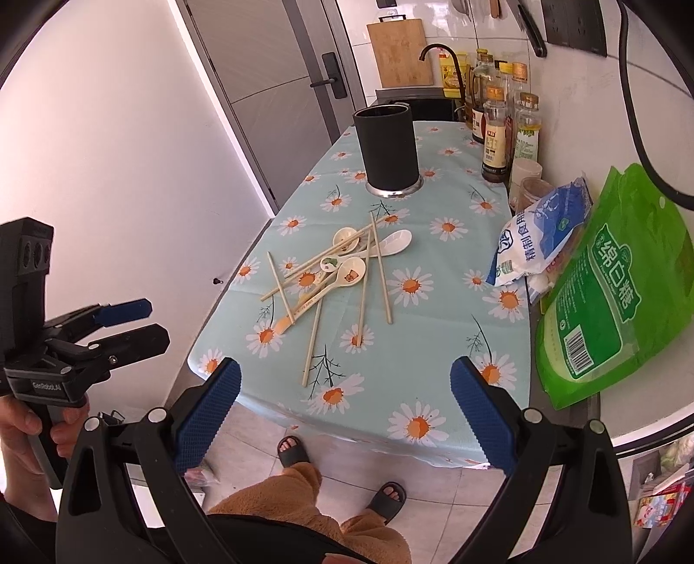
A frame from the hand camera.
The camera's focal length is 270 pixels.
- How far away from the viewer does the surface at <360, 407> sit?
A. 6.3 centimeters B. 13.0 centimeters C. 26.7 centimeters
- C.
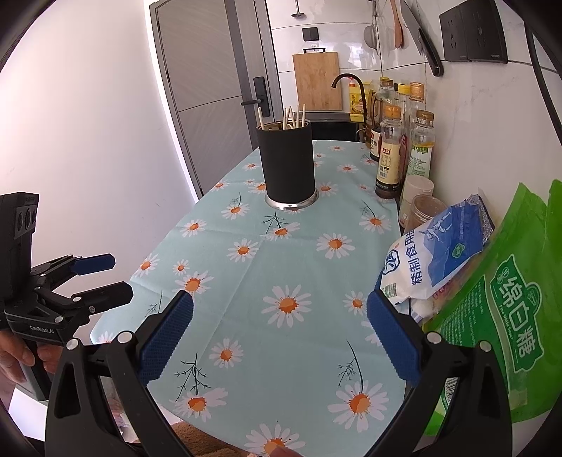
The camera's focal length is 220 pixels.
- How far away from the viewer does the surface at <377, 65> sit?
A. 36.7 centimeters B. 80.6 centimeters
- B.
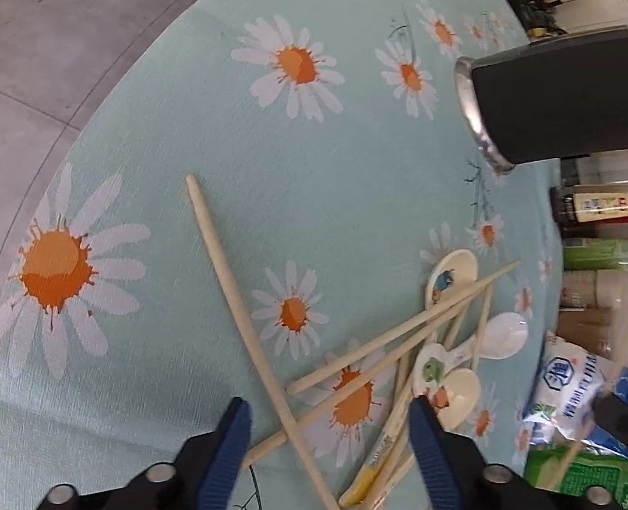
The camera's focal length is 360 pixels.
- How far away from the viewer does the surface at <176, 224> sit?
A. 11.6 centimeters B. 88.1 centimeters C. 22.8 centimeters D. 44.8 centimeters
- A.
